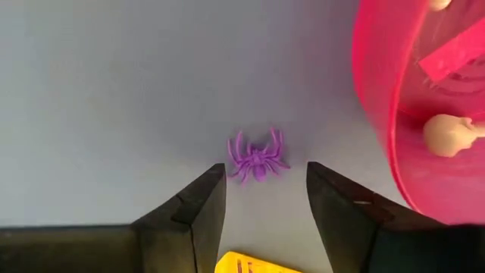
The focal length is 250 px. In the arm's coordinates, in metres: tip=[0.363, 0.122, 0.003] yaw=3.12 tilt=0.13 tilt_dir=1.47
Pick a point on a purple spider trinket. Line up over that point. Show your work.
Purple spider trinket: pixel (258, 161)
Going straight down, the gripper lands at: (263, 167)
Error right in the image: about -0.003 m
Error up in the image: about 0.004 m
Image right, in the arm's axes = (cos(yaw), sin(yaw)) = (cos(3.12), sin(3.12)) = (-1.000, 0.022)
Image up, in the arm's axes = (-sin(yaw), cos(yaw)) = (-0.022, -1.000)
Move = error right * image right + error up * image up = -0.003 * (-1.000, 0.022) + 0.004 * (-0.022, -1.000) = (0.003, -0.004) m
Target = tip + move = (0.363, 0.122) + (0.003, -0.004) = (0.366, 0.118) m
Length of the move = sqrt(0.003^2 + (-0.004)^2) = 0.005 m
Lined up already (within 0.02 m)? 0.005 < 0.02, so yes
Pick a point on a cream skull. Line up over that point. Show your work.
Cream skull: pixel (447, 135)
Going straight down, the gripper lands at: (263, 167)
Error right in the image: about 0.068 m
Error up in the image: about 0.024 m
Image right, in the arm's axes = (cos(yaw), sin(yaw)) = (cos(3.12), sin(3.12)) = (-1.000, 0.022)
Image up, in the arm's axes = (-sin(yaw), cos(yaw)) = (-0.022, -1.000)
Move = error right * image right + error up * image up = 0.068 * (-1.000, 0.022) + 0.024 * (-0.022, -1.000) = (-0.069, -0.023) m
Target = tip + move = (0.363, 0.122) + (-0.069, -0.023) = (0.294, 0.099) m
Length of the move = sqrt((-0.069)^2 + (-0.023)^2) = 0.073 m
Lined up already (within 0.02 m)? 0.073 >= 0.02, so no
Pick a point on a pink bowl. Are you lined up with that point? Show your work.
Pink bowl: pixel (424, 99)
Going straight down, the gripper lands at: (263, 167)
Error right in the image: about 0.061 m
Error up in the image: about 0.035 m
Image right, in the arm's axes = (cos(yaw), sin(yaw)) = (cos(3.12), sin(3.12)) = (-1.000, 0.022)
Image up, in the arm's axes = (-sin(yaw), cos(yaw)) = (-0.022, -1.000)
Move = error right * image right + error up * image up = 0.061 * (-1.000, 0.022) + 0.035 * (-0.022, -1.000) = (-0.062, -0.034) m
Target = tip + move = (0.363, 0.122) + (-0.062, -0.034) = (0.301, 0.088) m
Length of the move = sqrt((-0.062)^2 + (-0.034)^2) = 0.071 m
Lined up (within 0.02 m)? 0.071 >= 0.02, so no
